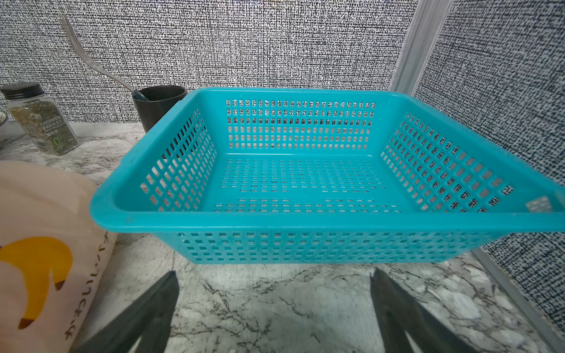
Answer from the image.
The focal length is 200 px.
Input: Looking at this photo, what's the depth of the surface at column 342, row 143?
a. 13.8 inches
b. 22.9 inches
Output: a
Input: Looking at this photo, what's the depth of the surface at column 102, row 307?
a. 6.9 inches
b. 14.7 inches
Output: a
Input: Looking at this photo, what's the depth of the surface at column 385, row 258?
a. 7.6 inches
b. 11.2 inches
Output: a
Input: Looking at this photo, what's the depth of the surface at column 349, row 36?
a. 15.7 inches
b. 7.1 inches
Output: a
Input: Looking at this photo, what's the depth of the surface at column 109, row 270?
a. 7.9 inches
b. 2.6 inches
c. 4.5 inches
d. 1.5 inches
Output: a
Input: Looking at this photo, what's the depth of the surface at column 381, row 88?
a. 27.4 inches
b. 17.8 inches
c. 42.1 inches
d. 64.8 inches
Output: b
